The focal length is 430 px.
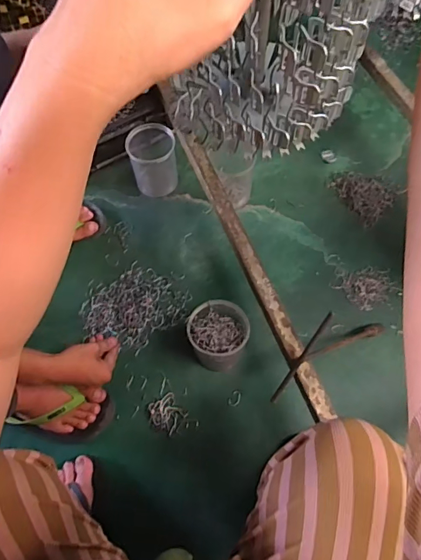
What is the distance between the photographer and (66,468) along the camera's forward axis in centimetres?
74.9

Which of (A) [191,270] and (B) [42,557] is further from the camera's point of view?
(A) [191,270]

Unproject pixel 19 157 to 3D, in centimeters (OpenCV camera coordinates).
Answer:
(-9.2, -5.9, 20.7)

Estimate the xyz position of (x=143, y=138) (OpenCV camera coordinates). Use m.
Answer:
(-0.163, -0.345, 1.045)

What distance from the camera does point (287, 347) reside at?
0.693 metres

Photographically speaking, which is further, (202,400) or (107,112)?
(202,400)

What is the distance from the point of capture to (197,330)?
0.756 meters

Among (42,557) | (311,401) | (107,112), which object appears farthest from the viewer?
(311,401)

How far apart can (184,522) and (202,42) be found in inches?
30.23

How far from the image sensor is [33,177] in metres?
0.212

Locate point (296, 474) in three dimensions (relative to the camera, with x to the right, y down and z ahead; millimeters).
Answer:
(84, 191, 424)

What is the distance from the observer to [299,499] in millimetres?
409

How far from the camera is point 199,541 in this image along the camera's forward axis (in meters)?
0.740

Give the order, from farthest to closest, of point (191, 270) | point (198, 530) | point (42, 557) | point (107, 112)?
point (191, 270)
point (198, 530)
point (42, 557)
point (107, 112)

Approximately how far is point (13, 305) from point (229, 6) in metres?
0.203

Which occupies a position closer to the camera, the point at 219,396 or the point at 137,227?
the point at 219,396

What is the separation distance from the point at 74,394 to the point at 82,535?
0.367 m

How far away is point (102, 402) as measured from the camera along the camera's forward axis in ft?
2.640

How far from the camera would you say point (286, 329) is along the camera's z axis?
70.2 cm

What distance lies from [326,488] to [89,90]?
38.0cm

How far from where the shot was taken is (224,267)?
0.926 metres

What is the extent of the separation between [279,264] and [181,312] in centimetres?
23.9

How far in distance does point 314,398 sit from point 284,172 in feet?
1.904
